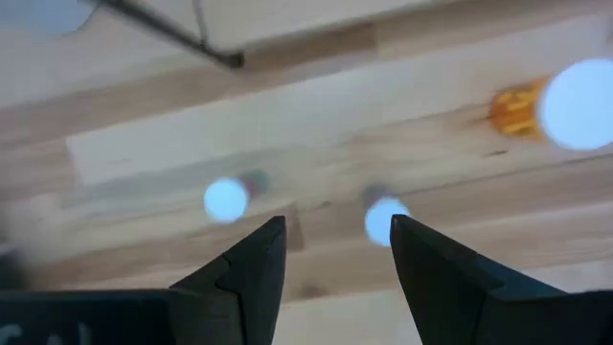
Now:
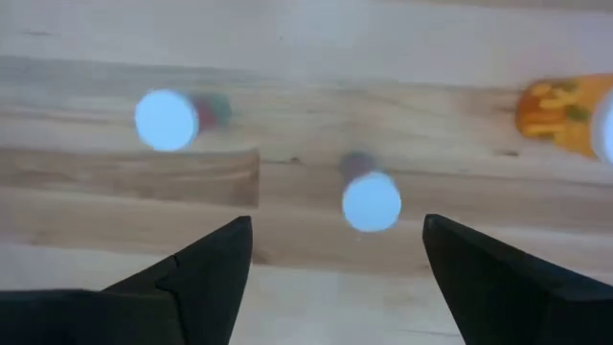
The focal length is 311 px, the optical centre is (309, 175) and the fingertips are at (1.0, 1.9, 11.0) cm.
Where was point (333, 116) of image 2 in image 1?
[345, 162]
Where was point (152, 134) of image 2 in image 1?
[220, 213]
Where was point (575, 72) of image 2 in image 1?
[532, 75]
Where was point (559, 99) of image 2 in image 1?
[523, 100]
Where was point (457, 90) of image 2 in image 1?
[437, 116]
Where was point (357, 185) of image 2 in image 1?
[372, 211]
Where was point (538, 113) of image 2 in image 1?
[509, 115]
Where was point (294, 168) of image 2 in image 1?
[326, 210]
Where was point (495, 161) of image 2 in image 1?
[487, 163]
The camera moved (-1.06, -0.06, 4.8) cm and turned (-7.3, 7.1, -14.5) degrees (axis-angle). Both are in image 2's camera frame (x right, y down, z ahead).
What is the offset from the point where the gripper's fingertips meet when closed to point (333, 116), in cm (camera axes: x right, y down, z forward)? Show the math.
Match in image 1: (345, 162)
Lens distortion: small
Without the rotation = (345, 162) rotated by (7.3, -7.1, 14.5) degrees = (314, 127)
Shift in x = 314 - 333 = -19 px
Pixels from centre = 314 - 309 = 5 px
Depth = (focal length * move right - pixels from centre * move ahead) / shift = (311 * (-1.06) - 5 * 4.8) / (-19) = (-329.66 - 24) / (-19) = -353.66 / (-19) = 18.6 cm
Right of the camera = (x - centre x) * depth / focal length = (333 - 309) * 18.6 / 311 = 1.4 cm
Down from the camera = (y - centre y) * depth / focal length = (116 - 175) * 18.6 / 311 = -3.5 cm
From the fingertips = (right, down, depth) - fingertips = (1.4, -3.5, 18.6) - (1.0, 1.9, 11.0) = (0.4, -5.4, 7.6) cm
Between the fingers? no
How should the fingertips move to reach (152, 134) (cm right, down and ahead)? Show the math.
Match in image 1: (220, 213)
Lens distortion: small, but the point shifts too little to triangulate reliably
Depth: about 13.4 cm
Right of the camera = (x - centre x) * depth / focal length = (152 - 309) * 13.4 / 311 = -6.8 cm
Down from the camera = (y - centre y) * depth / focal length = (134 - 175) * 13.4 / 311 = -1.8 cm
From the fingertips = (right, down, depth) - fingertips = (-6.8, -1.8, 13.4) - (1.0, 1.9, 11.0) = (-7.8, -3.7, 2.4) cm
Between the fingers? no
